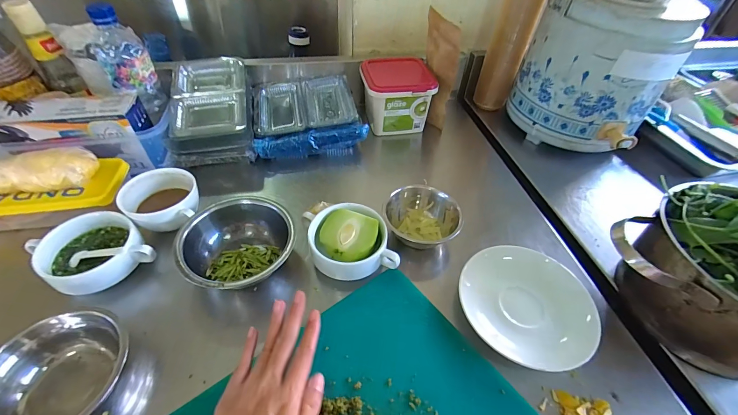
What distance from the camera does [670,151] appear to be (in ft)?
2.094

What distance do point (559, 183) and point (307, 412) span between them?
54.7 cm

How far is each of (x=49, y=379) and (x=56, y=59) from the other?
492 mm

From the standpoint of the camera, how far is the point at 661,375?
1.220ft

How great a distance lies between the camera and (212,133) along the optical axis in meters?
0.551

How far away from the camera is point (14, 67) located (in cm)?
50.3

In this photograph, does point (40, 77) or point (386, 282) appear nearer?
point (386, 282)

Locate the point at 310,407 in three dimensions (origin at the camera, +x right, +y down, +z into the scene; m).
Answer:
(-0.050, 0.173, 0.285)

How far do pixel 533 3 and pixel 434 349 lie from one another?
626mm

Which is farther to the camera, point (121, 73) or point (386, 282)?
point (121, 73)

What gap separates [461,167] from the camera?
0.869m

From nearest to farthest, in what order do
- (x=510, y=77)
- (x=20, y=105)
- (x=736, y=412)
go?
(x=736, y=412) → (x=20, y=105) → (x=510, y=77)

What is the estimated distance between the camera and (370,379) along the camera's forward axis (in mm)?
345

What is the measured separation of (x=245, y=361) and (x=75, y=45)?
0.542 metres

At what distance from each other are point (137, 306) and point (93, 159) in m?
0.229

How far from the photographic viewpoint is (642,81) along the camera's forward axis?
1.699ft

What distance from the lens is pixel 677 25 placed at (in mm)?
484

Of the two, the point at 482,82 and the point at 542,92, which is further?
the point at 482,82

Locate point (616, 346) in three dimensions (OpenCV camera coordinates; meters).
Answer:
(0.291, 0.163, 0.387)

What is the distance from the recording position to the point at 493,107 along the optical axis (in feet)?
2.437

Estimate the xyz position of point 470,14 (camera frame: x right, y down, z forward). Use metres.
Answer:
(0.212, -0.405, 0.691)

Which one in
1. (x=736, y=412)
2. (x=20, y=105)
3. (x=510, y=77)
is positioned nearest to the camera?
(x=736, y=412)

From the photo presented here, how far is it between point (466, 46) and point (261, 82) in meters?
0.459
